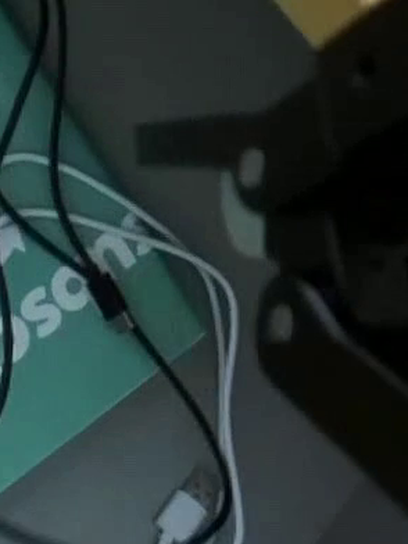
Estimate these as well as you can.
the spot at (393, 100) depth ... 3.7 inches
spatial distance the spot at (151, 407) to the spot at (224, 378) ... 1.2 inches
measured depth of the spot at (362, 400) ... 4.2 inches
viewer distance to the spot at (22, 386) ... 14.8 inches
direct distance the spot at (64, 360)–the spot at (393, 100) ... 11.9 inches
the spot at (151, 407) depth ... 16.3 inches
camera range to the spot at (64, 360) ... 15.1 inches
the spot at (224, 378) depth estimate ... 16.5 inches
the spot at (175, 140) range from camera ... 5.8 inches
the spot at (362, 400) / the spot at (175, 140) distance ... 2.2 inches
